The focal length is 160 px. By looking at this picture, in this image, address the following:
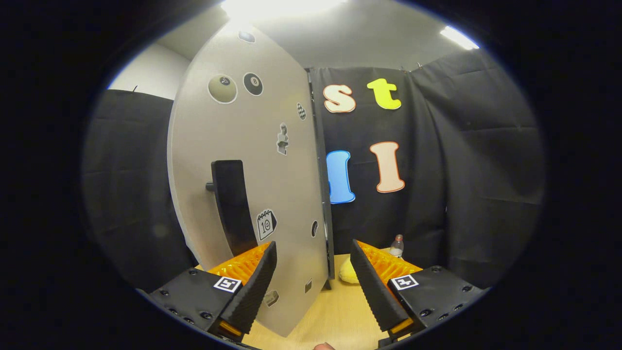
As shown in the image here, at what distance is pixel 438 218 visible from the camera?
71.6 cm

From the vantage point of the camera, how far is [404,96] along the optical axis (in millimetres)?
716

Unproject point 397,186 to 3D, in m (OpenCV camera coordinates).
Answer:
(0.450, 0.035, 0.794)

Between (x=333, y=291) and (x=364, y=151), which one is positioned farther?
(x=364, y=151)

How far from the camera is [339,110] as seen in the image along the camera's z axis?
31.76 inches

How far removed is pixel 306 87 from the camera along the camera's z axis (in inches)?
14.72

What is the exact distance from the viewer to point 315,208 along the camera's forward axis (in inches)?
14.88

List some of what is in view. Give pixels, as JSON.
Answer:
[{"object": "person", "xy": [324, 346]}, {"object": "small clear bottle", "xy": [397, 245]}, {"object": "light wooden tabletop", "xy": [335, 316]}, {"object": "shoe cabinet door", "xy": [243, 146]}, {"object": "black cloth wall", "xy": [476, 170]}]

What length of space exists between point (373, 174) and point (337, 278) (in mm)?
621

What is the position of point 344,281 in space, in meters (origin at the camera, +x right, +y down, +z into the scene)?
(0.118, 0.475, 0.527)

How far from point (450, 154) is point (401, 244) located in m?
0.600

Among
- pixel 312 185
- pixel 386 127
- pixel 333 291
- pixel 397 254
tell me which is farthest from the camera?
pixel 386 127

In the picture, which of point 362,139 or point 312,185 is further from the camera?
point 362,139

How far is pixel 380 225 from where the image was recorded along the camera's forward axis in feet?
2.763

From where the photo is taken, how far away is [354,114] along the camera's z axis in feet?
2.636

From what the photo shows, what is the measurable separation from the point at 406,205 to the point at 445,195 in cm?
26.6

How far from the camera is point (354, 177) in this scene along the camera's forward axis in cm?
84.4

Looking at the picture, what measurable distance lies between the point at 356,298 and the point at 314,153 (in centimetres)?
59.2
